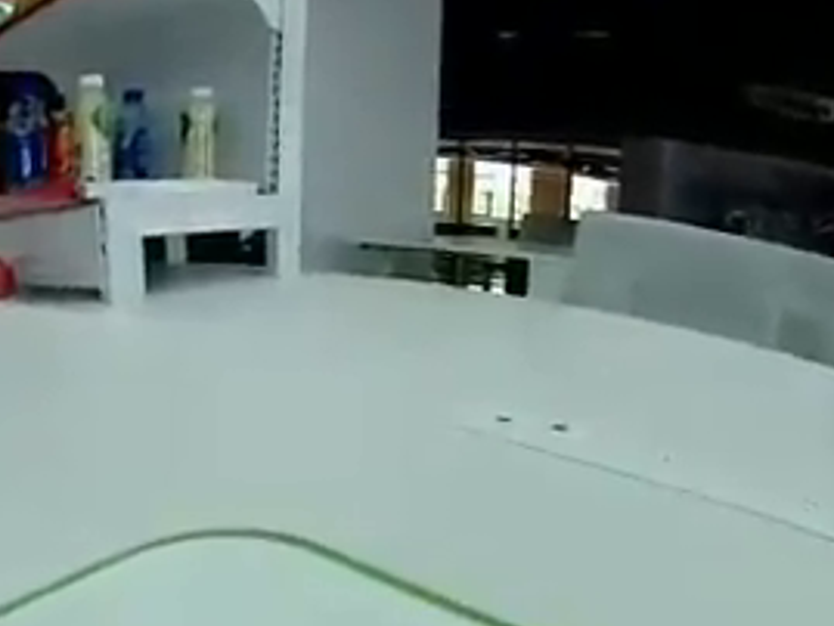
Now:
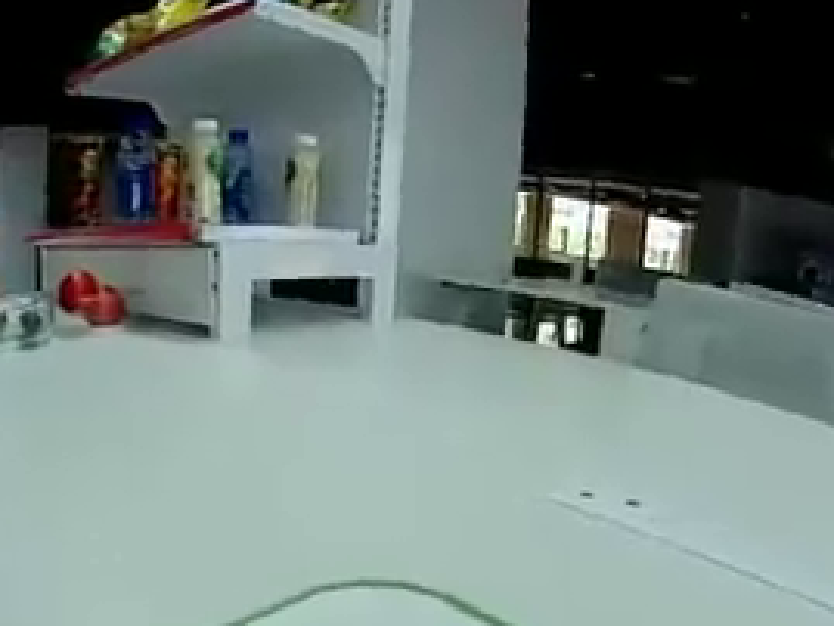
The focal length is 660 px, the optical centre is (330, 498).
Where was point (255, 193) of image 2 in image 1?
[152, 153]
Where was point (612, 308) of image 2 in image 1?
[537, 258]
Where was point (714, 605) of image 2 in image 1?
[671, 538]
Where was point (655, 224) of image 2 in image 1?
[580, 183]
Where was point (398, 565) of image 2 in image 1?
[261, 511]
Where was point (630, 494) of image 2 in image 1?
[556, 419]
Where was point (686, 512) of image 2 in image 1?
[626, 436]
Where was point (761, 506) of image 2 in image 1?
[712, 428]
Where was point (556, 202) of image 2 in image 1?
[478, 167]
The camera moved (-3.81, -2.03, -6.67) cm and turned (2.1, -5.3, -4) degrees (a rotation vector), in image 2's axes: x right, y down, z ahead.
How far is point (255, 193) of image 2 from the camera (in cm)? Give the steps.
In image 1: (152, 153)
Lens distortion: too large to triangulate
Estimated depth: about 118.0 cm
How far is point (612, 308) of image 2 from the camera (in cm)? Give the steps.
In image 1: (537, 258)
Lens distortion: too large to triangulate
Estimated depth: about 221.0 cm
